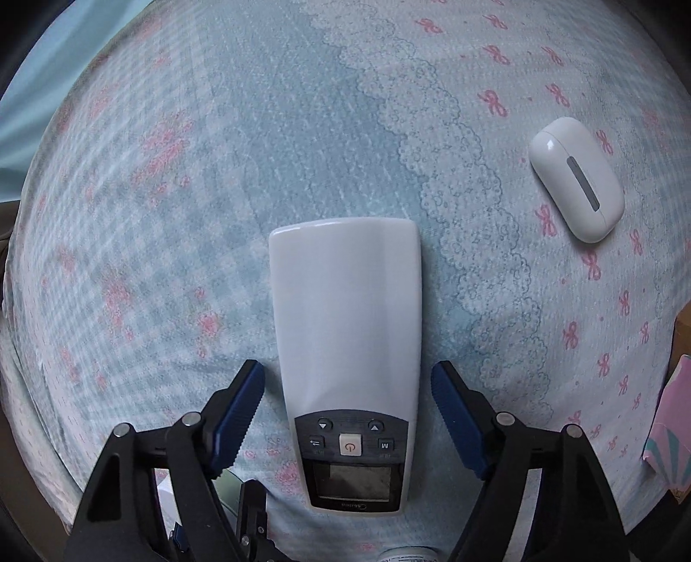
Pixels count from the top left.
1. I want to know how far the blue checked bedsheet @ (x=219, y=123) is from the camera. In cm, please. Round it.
10 cm.
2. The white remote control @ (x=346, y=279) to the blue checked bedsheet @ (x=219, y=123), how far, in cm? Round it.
11 cm.
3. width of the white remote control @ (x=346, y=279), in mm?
55 mm.
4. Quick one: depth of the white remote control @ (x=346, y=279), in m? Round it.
0.09 m.
